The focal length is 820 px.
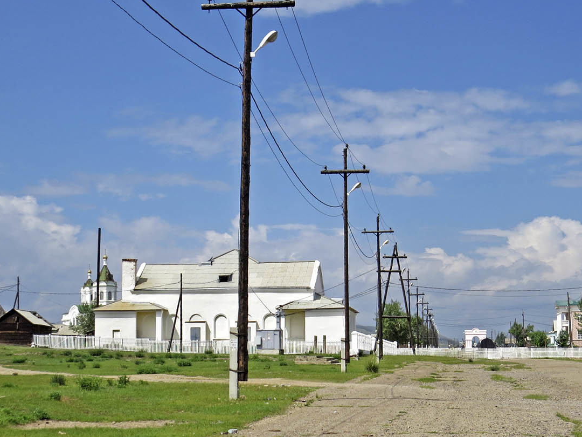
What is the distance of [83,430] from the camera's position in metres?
13.4

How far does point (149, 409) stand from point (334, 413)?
3901 millimetres

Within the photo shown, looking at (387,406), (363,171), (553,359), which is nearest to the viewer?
(387,406)

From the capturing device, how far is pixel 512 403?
1984 cm

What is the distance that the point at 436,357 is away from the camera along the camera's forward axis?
2860 inches

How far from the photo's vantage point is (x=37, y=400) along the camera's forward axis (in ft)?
59.6

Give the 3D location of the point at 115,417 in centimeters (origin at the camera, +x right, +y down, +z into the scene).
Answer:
(-332, 377, 1548)

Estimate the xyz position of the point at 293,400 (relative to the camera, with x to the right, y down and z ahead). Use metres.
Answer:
(0.08, 4.53, 20.40)

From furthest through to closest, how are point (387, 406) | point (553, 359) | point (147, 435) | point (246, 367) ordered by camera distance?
1. point (553, 359)
2. point (246, 367)
3. point (387, 406)
4. point (147, 435)

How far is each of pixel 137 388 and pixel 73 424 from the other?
8.13 metres

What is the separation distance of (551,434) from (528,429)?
2.21 feet

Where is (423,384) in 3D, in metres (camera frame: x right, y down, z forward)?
(4.58, 5.75, 28.19)

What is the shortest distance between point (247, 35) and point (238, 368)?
1003 centimetres

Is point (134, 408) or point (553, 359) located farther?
point (553, 359)

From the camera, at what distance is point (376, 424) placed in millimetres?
14648

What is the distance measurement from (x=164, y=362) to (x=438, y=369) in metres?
14.7

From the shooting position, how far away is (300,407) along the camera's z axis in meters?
18.5

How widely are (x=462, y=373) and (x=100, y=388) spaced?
21.3 m

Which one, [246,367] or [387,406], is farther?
[246,367]

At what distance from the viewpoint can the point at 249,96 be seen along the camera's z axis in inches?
955

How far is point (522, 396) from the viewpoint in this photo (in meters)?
22.4

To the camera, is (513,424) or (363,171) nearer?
(513,424)

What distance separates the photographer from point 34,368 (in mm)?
37551
